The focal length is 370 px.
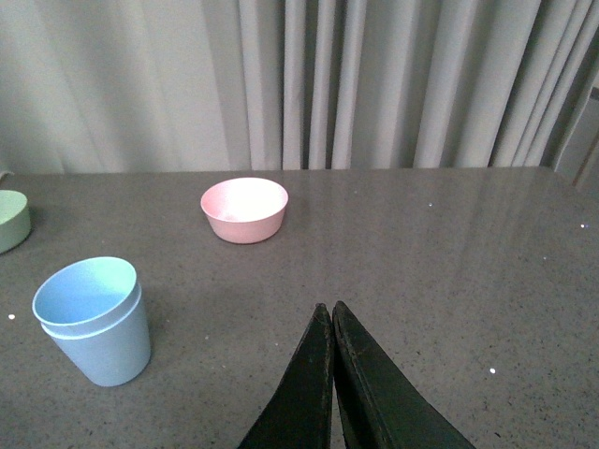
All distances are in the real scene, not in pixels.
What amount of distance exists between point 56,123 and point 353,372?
739 mm

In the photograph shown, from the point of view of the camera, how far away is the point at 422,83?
25.06 inches

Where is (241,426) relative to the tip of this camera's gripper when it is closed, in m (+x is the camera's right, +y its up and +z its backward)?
(-0.055, -0.137, -0.198)

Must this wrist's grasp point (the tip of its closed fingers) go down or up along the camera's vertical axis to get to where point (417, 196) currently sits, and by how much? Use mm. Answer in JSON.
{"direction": "up", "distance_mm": 75}

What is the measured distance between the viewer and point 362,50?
0.577 m

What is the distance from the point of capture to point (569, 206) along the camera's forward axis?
585mm

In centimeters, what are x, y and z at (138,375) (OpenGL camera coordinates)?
(-14.7, -13.4, -33.7)

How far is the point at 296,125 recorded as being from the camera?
2.091 ft

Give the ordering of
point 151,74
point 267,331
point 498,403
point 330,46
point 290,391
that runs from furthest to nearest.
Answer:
point 151,74 → point 330,46 → point 267,331 → point 498,403 → point 290,391

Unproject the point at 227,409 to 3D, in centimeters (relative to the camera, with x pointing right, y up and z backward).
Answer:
(-6.0, -15.1, -31.0)

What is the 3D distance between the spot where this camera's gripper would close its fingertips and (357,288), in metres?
0.337

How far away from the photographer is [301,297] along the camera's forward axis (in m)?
0.418

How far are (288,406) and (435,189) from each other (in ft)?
2.039

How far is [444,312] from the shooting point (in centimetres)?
39.8

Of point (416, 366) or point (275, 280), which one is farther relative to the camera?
point (275, 280)

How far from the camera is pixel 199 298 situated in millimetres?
417

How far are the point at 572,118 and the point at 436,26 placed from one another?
29.2cm

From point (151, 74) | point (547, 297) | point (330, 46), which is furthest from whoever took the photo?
point (151, 74)

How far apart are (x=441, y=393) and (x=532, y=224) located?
0.342 meters

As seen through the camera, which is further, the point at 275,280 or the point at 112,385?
the point at 275,280

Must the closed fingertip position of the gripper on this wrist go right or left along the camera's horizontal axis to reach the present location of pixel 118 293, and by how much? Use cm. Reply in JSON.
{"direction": "left", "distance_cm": 17.5}

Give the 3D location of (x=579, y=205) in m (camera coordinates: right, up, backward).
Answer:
(0.446, 0.038, -0.588)

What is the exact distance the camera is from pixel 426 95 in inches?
25.19

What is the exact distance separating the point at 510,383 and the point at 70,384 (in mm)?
392

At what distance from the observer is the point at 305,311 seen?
401mm

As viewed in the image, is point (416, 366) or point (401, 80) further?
point (401, 80)

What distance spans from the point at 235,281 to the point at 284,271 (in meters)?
0.059
